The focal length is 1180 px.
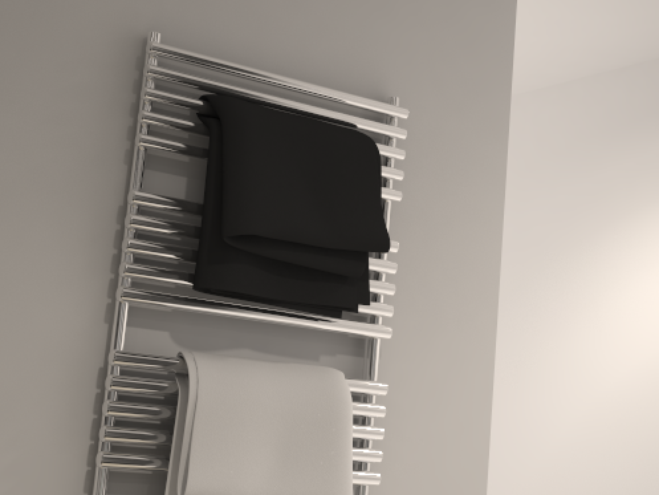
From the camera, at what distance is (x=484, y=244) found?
6.79ft

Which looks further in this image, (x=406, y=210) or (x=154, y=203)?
(x=406, y=210)

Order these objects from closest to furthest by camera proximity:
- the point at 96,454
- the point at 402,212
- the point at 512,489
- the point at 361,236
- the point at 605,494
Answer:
the point at 96,454
the point at 361,236
the point at 402,212
the point at 605,494
the point at 512,489

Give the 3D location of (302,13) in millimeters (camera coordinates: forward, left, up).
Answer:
(1888, 43, 378)

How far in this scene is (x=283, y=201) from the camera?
1681mm

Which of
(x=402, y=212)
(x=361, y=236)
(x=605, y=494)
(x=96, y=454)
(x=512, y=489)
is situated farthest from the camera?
(x=512, y=489)

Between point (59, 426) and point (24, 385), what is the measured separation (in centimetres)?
8

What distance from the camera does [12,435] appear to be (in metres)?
1.58

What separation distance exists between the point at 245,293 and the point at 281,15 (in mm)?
465

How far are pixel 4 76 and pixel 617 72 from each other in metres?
2.53

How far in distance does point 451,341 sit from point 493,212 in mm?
246

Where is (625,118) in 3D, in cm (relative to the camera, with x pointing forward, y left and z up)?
(367, -91, 40)

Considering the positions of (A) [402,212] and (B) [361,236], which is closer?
(B) [361,236]

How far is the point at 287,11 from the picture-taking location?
187 cm

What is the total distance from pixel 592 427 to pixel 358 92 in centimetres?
198

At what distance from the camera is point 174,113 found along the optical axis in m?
1.74

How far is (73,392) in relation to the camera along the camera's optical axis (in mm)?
1629

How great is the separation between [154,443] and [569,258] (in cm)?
237

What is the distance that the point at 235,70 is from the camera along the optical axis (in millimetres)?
1759

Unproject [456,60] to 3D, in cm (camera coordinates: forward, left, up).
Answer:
(206, -22, 33)

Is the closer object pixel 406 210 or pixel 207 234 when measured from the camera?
pixel 207 234

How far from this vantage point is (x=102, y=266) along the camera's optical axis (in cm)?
166

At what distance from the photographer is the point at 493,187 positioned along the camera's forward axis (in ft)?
6.85
